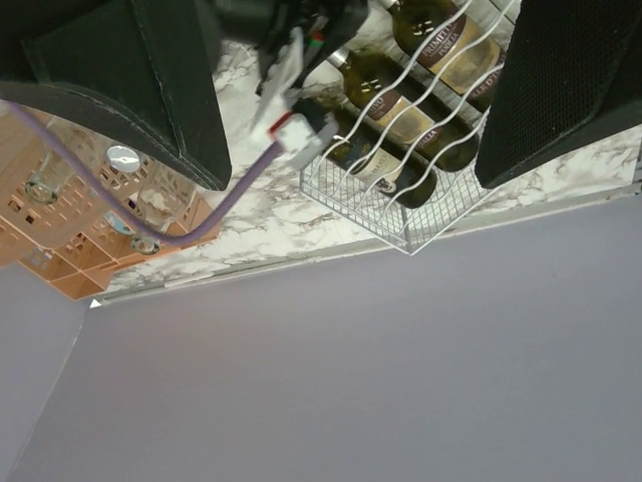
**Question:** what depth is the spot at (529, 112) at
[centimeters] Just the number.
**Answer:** 10.6

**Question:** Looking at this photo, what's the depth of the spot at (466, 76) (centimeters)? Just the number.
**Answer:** 51.1

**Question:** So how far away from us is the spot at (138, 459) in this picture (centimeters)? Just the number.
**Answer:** 72.7

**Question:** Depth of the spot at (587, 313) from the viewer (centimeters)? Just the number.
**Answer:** 64.2

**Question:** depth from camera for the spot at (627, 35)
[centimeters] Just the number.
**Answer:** 7.1

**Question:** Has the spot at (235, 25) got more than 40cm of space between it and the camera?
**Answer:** No.

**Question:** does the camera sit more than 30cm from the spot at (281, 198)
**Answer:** Yes.

